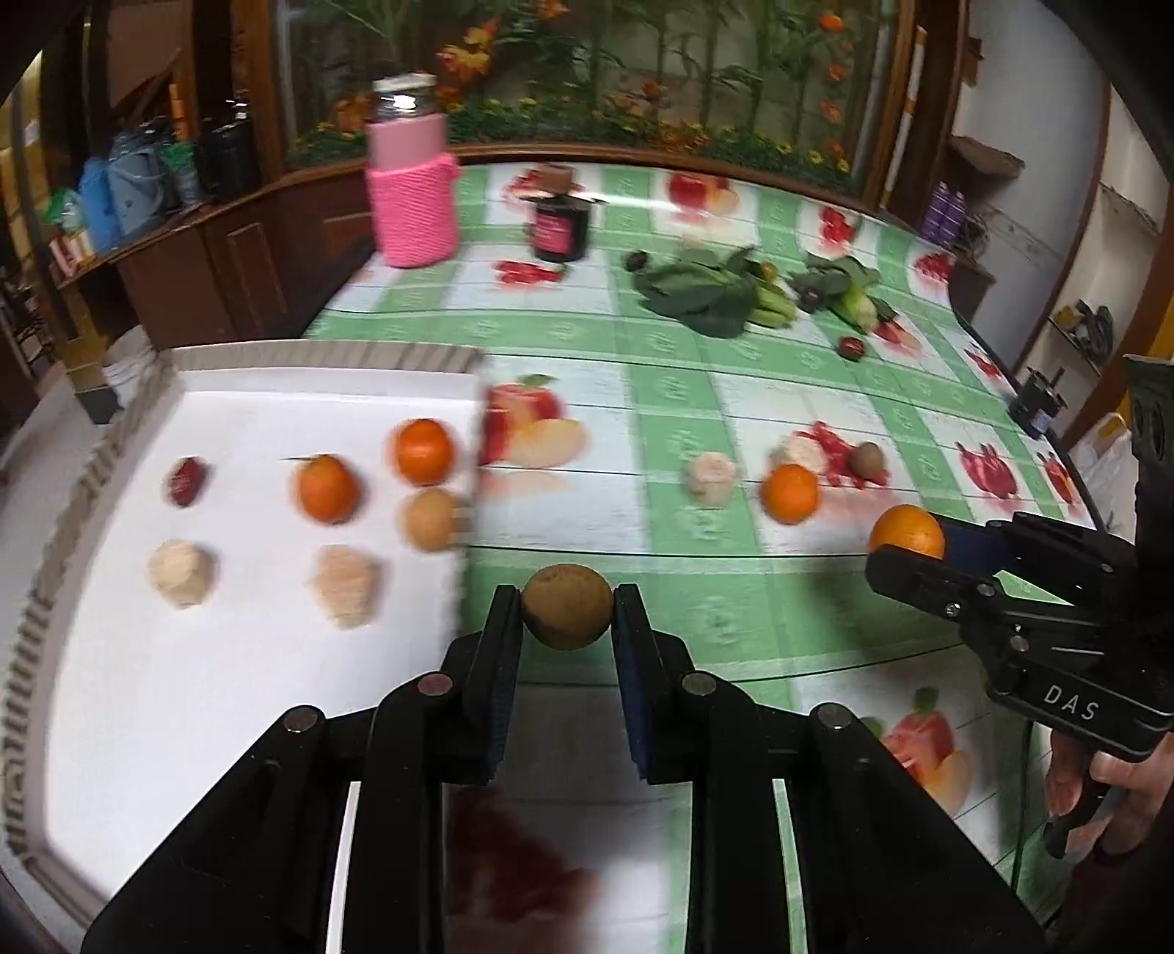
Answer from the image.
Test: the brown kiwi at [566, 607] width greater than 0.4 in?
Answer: yes
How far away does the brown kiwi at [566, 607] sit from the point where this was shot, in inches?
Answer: about 4.2 in
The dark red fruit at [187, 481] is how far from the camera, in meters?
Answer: about 0.172 m
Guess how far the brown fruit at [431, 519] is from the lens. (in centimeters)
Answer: about 17.3 cm
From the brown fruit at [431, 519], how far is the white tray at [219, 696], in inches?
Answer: about 4.8 in
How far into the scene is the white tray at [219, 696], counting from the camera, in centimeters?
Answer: about 12.7 cm
